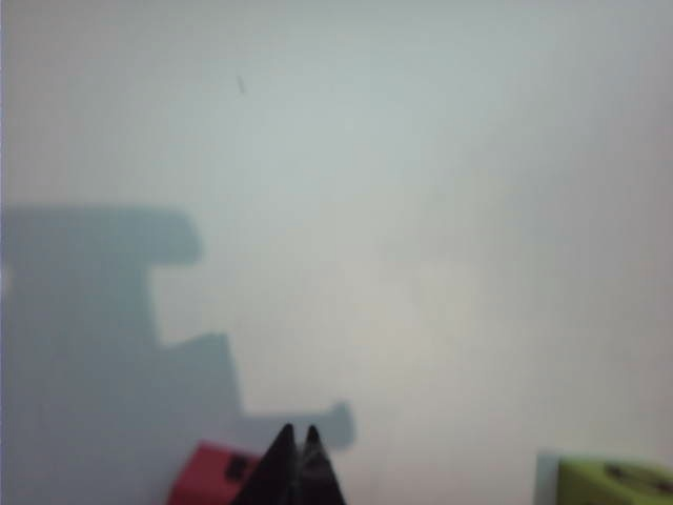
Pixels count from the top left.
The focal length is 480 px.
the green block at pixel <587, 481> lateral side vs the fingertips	Right
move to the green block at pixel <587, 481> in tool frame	11.0 cm right, 10.1 cm down, 6.5 cm forward
